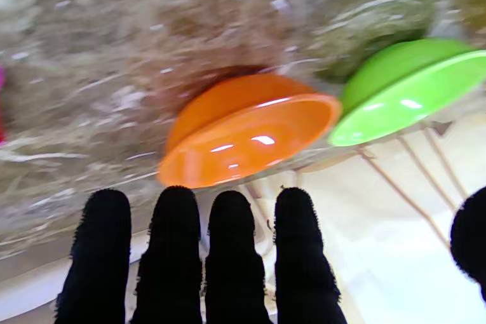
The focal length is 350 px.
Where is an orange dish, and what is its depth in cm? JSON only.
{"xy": [230, 148], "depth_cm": 30.6}
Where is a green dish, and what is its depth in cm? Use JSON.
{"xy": [420, 75], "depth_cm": 25.8}
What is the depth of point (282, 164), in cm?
54.5
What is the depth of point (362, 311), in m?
0.555
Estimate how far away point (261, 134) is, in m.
0.301
